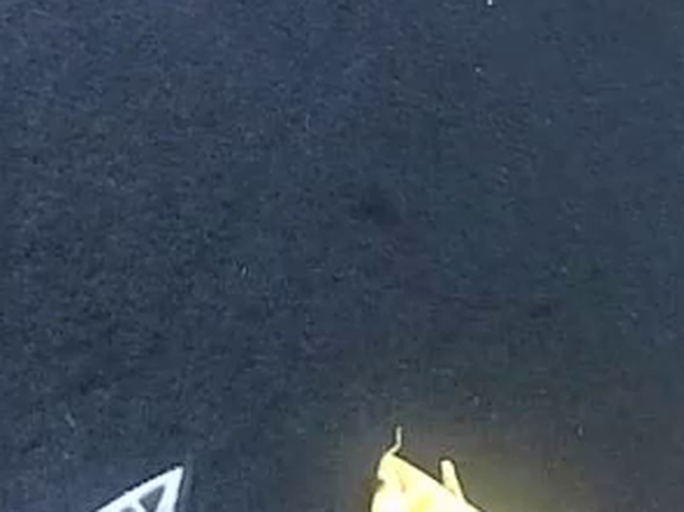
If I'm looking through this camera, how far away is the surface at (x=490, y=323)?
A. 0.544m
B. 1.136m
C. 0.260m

C.

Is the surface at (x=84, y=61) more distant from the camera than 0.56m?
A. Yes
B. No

B.

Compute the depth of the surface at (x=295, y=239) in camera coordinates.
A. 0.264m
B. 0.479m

A.

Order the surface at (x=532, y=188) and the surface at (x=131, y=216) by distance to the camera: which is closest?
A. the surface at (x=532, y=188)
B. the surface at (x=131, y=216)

B.

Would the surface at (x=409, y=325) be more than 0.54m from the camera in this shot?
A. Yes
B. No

B.

